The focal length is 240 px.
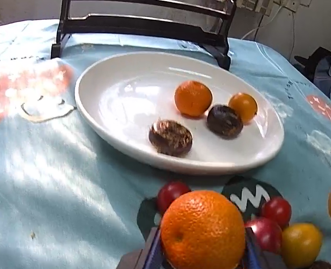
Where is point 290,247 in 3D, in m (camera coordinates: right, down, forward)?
(0.096, 0.086, 0.151)

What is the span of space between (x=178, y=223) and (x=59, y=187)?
0.127m

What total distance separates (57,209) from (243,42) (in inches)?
28.04

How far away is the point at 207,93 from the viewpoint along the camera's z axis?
28.7 centimetres

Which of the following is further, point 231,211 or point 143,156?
point 143,156

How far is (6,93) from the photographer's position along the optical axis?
0.864ft

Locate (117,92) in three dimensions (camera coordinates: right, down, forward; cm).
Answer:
(-6.3, -5.6, 30.6)

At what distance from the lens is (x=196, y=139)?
0.263m

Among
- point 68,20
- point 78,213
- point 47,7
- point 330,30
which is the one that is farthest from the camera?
point 330,30

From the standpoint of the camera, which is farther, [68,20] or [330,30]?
[330,30]

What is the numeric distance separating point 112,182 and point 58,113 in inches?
4.67

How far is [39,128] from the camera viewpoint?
23.3 cm

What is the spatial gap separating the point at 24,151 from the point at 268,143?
263 millimetres

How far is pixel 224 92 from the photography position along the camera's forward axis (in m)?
0.365

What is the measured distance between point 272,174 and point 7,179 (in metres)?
0.277

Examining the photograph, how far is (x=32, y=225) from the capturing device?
0.504ft

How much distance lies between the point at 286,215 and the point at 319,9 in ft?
4.862

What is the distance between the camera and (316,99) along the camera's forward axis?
18.19 inches

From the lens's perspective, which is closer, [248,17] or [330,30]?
[248,17]

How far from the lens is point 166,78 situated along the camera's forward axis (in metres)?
0.363

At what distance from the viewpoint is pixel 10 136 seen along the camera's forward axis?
0.704 ft

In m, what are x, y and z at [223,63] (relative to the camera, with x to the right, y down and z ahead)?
(0.121, -0.156, 0.493)

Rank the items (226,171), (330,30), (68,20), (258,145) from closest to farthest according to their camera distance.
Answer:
1. (226,171)
2. (258,145)
3. (68,20)
4. (330,30)
